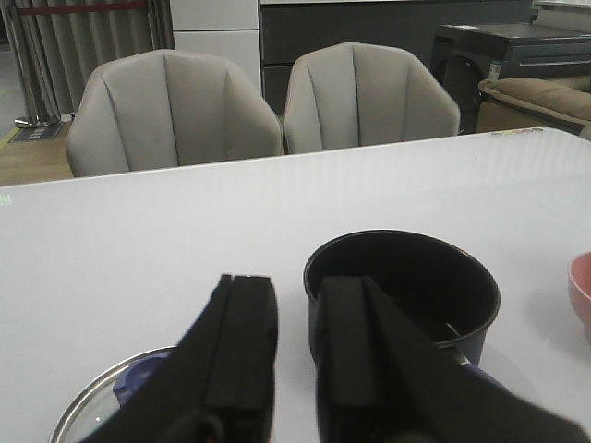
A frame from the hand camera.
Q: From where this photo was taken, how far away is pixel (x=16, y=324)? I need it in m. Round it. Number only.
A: 0.49
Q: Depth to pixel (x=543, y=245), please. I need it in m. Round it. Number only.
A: 0.62
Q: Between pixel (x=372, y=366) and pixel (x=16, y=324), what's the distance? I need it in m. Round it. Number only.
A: 0.52
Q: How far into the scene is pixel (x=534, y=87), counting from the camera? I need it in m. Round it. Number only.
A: 1.67
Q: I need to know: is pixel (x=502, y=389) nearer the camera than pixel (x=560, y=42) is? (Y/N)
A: Y
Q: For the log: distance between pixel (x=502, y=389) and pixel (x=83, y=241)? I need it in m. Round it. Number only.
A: 0.66
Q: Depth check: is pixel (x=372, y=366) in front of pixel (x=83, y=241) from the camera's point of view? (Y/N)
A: Y
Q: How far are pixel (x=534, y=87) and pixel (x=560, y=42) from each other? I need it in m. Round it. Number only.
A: 0.39
